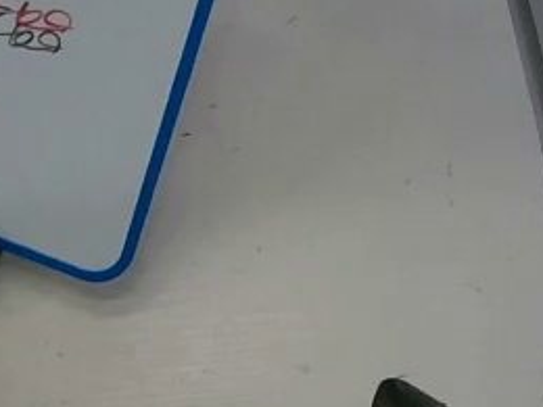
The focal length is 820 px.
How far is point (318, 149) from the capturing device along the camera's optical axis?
0.451 metres

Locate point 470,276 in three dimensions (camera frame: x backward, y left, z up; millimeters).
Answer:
(-436, -103, -39)

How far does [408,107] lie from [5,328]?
0.246 m

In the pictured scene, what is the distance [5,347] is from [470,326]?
0.237m

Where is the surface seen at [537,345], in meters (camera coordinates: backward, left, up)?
(-0.427, -0.136, -0.073)

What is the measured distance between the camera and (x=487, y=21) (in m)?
0.491

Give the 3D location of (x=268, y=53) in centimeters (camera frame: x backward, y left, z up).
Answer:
(-46.7, 0.3, 8.2)

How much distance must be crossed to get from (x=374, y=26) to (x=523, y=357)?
0.199 m

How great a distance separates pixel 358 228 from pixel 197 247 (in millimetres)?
85

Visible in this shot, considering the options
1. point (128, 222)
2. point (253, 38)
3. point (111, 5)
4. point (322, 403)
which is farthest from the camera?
point (253, 38)

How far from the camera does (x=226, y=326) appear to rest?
411 millimetres

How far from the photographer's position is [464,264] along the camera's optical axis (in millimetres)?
438

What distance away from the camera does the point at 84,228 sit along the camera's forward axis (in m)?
0.379

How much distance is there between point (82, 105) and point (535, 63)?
0.268 m

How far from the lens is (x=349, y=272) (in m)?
0.429

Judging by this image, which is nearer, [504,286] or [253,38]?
[504,286]

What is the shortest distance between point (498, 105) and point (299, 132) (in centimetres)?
11.2

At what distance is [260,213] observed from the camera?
0.434 m

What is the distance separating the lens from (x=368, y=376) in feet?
1.347

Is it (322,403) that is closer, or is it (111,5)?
(111,5)

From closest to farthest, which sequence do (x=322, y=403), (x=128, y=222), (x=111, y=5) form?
(x=111, y=5), (x=128, y=222), (x=322, y=403)

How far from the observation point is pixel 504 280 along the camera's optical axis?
437 mm

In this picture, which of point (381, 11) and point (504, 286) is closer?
point (504, 286)
